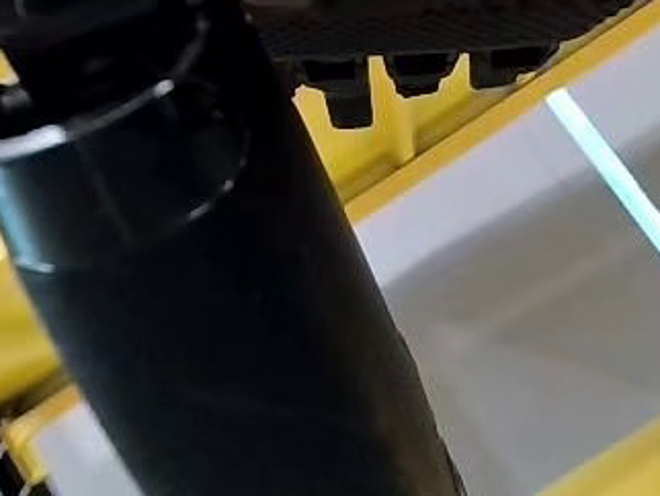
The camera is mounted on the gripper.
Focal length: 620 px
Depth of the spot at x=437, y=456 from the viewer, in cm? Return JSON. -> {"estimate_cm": 8.2}
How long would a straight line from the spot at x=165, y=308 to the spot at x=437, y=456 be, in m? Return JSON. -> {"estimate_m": 0.042}
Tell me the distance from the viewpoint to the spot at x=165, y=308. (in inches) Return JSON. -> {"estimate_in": 2.4}
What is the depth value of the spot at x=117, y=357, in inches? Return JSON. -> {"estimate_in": 2.5}
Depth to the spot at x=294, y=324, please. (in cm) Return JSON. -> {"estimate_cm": 6.4}
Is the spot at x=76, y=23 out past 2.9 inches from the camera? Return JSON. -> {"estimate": false}
